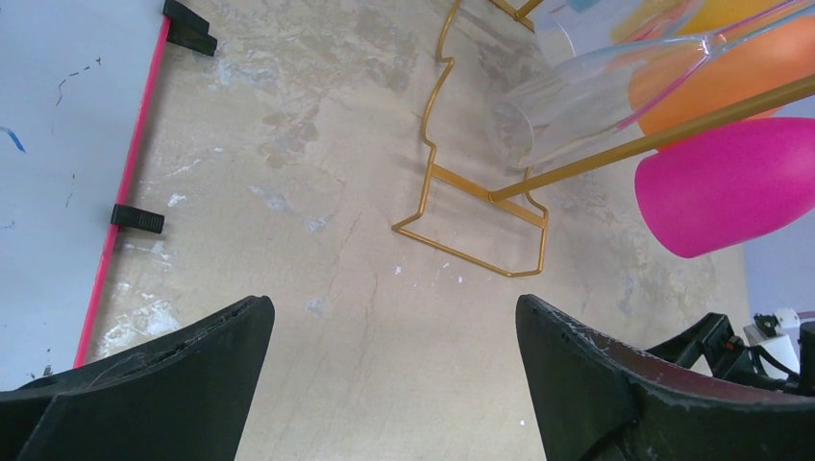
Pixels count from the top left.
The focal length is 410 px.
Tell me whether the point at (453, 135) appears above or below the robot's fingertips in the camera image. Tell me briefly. In the camera image, the point at (453, 135) is above the robot's fingertips.
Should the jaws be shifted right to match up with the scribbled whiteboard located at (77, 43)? No.
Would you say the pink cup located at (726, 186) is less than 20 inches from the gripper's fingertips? Yes.
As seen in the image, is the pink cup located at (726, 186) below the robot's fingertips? No.
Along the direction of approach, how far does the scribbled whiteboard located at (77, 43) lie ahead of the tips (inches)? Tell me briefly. 6.1 inches ahead.
